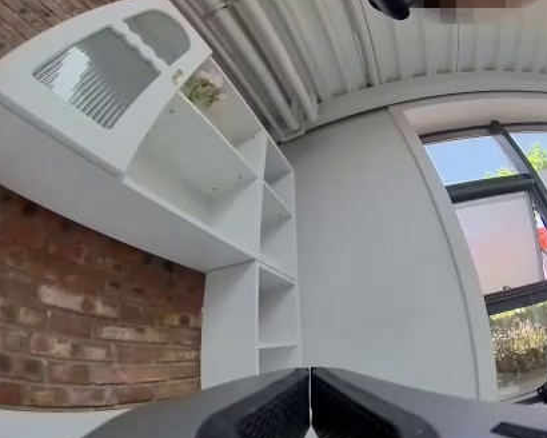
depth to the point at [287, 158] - 1.82 m
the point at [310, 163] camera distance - 1.65 m
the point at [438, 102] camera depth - 1.32 m
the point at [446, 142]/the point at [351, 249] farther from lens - The point at [446, 142]
